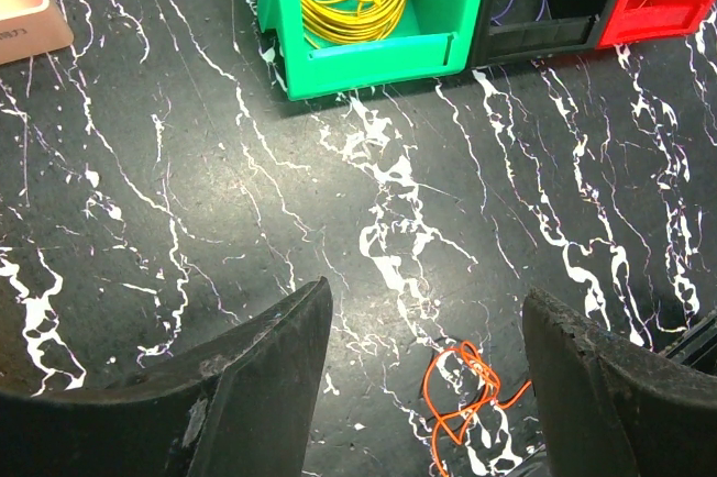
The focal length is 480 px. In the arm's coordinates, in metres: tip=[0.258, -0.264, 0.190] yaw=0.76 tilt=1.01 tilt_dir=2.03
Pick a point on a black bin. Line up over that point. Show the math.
Black bin: pixel (515, 36)
Where the gripper would land: (312, 277)
Offset right in the picture ≈ 0.125 m
Offset up in the picture ≈ 0.165 m
Picture right, in the arm's axes = (cos(yaw), sin(yaw)) = (cos(0.76), sin(0.76)) = (0.725, 0.689)
Picture up, in the arm's axes = (-sin(yaw), cos(yaw)) = (-0.689, 0.725)
Move = offset right × picture right + offset up × picture up = 0.125 × (0.725, 0.689) + 0.165 × (-0.689, 0.725) = (-0.023, 0.206) m
New position = tip + move = (0.258, -0.264) + (-0.023, 0.206) = (0.235, -0.058) m
Distance to move = √((-0.023)² + 0.206²) = 0.207 m
Already lined up (within 0.02 m)? 0.207 ≥ 0.02, so no
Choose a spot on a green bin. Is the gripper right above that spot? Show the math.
Green bin: pixel (423, 51)
Where the gripper would land: (312, 277)
Offset right in the picture ≈ 0.057 m
Offset up in the picture ≈ 0.142 m
Picture right, in the arm's axes = (cos(yaw), sin(yaw)) = (cos(0.76), sin(0.76)) = (0.725, 0.689)
Picture up, in the arm's axes = (-sin(yaw), cos(yaw)) = (-0.689, 0.725)
Move = offset right × picture right + offset up × picture up = 0.057 × (0.725, 0.689) + 0.142 × (-0.689, 0.725) = (-0.057, 0.142) m
New position = tip + move = (0.258, -0.264) + (-0.057, 0.142) = (0.201, -0.122) m
Distance to move = √((-0.057)² + 0.142²) = 0.153 m
Lined up (within 0.02 m)? 0.153 ≥ 0.02, so no
